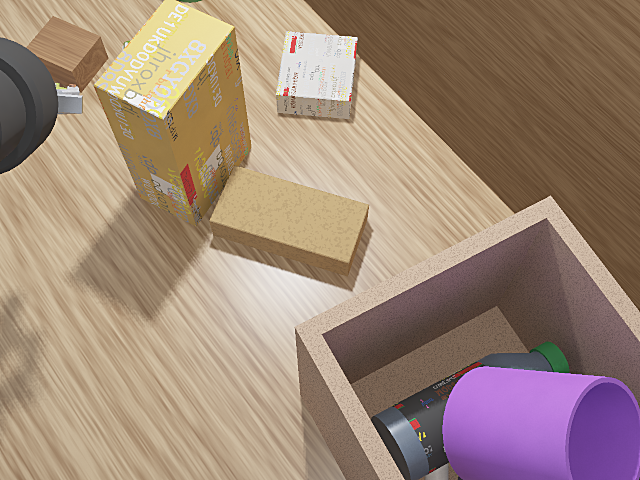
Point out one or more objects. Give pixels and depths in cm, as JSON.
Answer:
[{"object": "block", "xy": [69, 52], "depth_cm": 77.1}]

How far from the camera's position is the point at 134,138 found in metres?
0.627

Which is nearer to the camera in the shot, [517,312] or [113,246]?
[517,312]

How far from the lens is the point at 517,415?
1.544 ft

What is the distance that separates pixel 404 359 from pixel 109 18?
0.474 metres

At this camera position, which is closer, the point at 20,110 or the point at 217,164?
the point at 20,110

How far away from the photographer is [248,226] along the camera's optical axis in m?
0.693

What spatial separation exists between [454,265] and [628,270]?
0.828 m

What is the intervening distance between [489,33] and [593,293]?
756 millimetres

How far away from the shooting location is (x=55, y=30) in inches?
30.81

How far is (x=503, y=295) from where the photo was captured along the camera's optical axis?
666 millimetres

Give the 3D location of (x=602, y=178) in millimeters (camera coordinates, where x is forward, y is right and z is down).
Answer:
(1169, 417, -91)

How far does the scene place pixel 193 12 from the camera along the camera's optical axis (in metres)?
0.613

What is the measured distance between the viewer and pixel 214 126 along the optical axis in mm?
659

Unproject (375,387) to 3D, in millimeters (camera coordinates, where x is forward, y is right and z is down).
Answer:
(658, 46, 123)

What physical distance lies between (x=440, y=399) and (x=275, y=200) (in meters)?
0.244

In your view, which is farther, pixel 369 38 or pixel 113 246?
pixel 369 38

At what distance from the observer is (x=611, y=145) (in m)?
1.109
